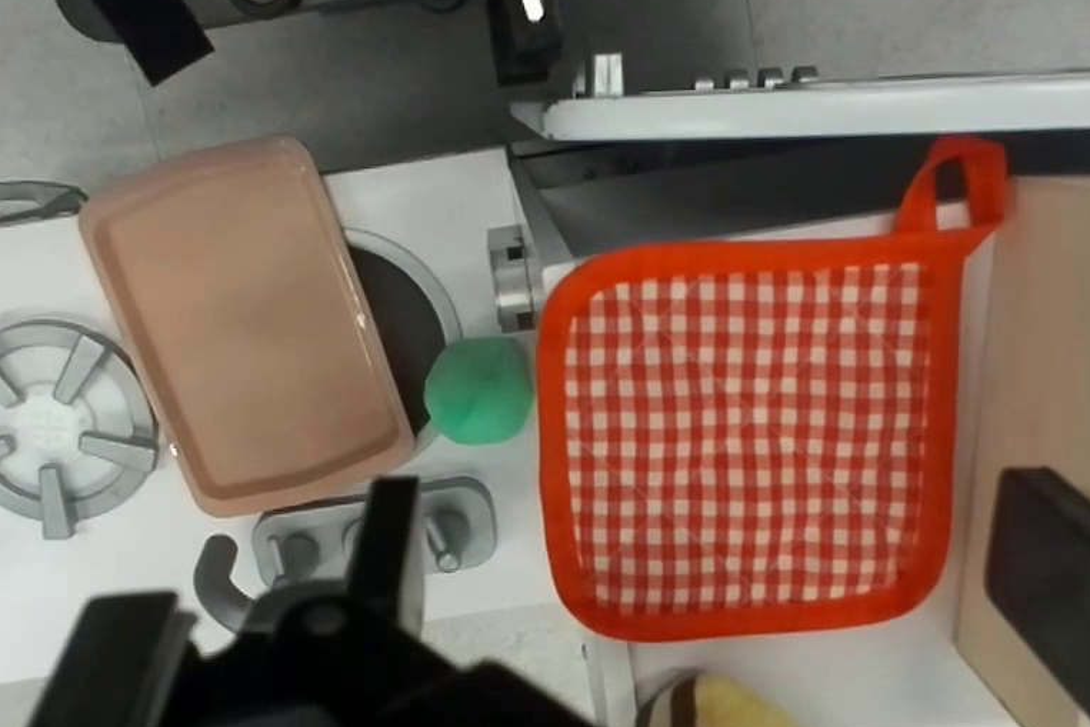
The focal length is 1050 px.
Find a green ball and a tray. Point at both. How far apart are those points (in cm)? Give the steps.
Green ball: at (479, 390), depth ≈ 60.6 cm
Tray: at (246, 323), depth ≈ 64.5 cm
Gap across the image ≈ 15.1 cm
Depth gap = 64.5 - 60.6 = 3.9 cm
Straight-line distance = sqrt(gap across the image^2 + depth gap^2) = sqrt(15.1^2 + 3.9^2) = 15.6 cm
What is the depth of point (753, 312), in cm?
26.2
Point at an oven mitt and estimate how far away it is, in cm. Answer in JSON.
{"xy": [750, 437], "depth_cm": 27.4}
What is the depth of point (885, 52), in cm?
104.2
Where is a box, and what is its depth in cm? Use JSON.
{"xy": [1062, 359], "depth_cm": 23.2}
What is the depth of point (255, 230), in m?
0.63
